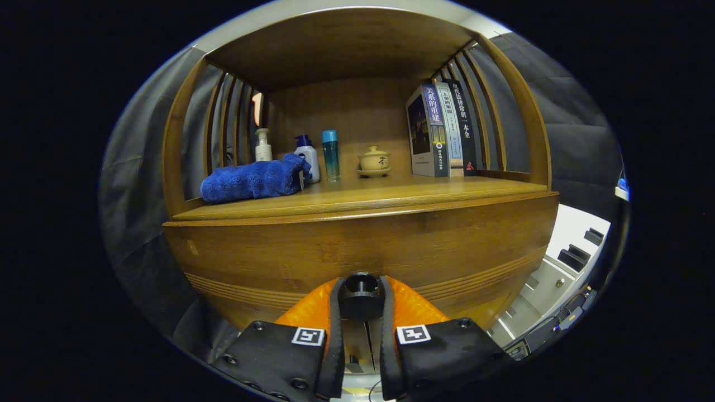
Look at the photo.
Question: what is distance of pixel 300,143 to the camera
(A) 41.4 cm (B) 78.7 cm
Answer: A

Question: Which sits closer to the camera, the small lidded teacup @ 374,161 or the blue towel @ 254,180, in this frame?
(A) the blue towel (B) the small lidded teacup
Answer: A

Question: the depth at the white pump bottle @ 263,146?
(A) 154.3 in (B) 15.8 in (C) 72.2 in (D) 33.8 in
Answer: B

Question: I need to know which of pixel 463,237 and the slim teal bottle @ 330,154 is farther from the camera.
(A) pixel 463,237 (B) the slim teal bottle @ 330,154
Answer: B

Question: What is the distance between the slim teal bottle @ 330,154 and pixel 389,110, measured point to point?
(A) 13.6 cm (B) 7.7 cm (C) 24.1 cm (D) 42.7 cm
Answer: C

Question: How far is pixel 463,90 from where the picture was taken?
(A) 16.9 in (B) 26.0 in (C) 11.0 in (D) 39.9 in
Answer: C

